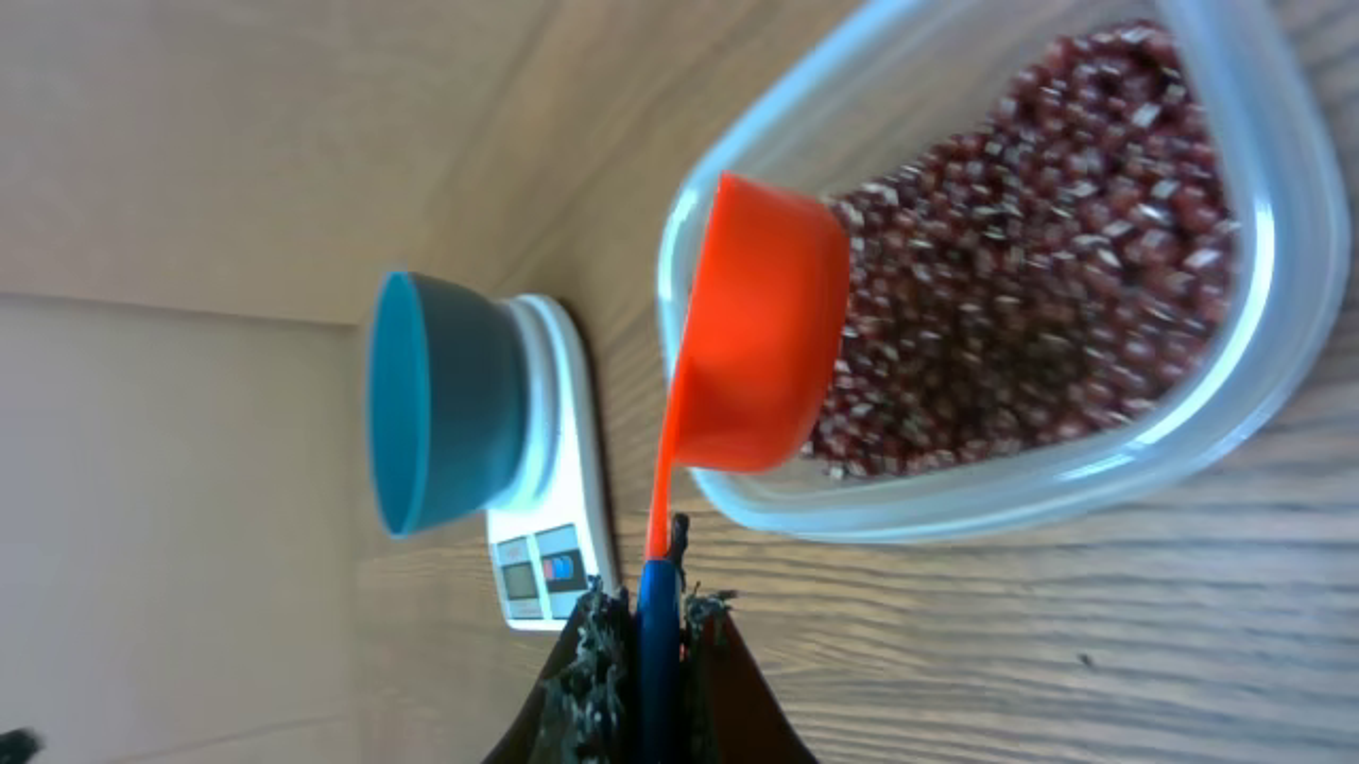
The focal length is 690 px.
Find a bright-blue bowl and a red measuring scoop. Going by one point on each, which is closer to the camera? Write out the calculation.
Bright-blue bowl: pixel (446, 359), depth ≈ 36.9 cm
Red measuring scoop: pixel (771, 279), depth ≈ 13.1 cm
Depths: 13.1 < 36.9
Closer: red measuring scoop
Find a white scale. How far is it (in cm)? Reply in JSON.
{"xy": [548, 544], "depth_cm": 42.7}
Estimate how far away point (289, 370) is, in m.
1.090
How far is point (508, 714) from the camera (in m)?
0.533
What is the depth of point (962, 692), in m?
0.217
